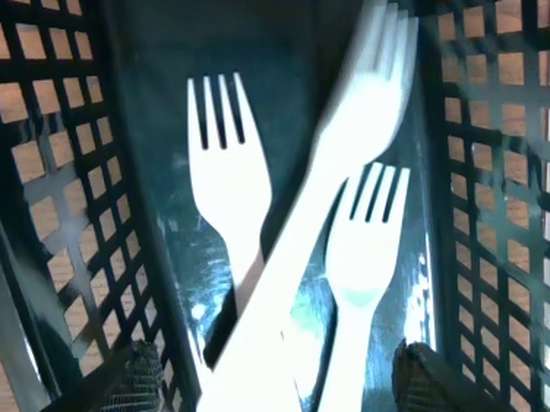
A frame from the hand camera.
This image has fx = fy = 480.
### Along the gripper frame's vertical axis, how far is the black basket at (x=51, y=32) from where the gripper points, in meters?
up: 0.058 meters

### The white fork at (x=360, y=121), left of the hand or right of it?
right

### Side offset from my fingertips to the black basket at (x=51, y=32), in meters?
left: 0.053 meters

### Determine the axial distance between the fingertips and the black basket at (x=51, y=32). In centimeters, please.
5.1 centimeters

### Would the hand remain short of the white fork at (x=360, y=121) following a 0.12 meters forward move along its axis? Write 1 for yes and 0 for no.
0

